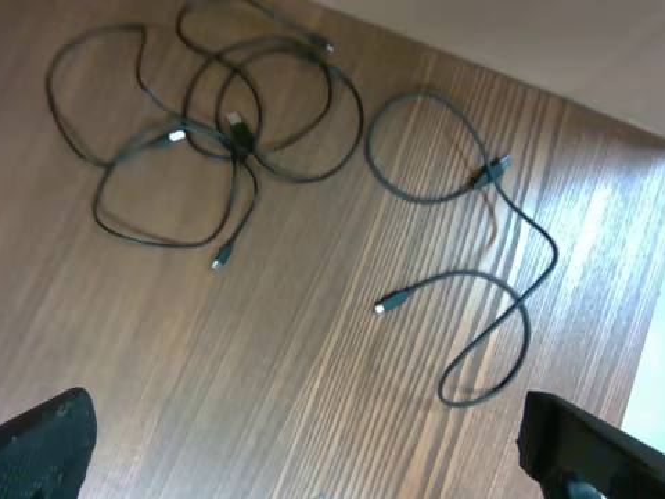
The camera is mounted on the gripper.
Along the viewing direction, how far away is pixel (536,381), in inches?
17.0 in

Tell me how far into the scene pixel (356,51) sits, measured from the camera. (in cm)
45.0 cm

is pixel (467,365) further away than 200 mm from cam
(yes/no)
Yes

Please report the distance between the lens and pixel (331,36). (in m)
0.449 m

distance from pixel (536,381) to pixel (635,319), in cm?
11.7 cm

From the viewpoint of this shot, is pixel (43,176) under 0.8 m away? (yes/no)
Yes

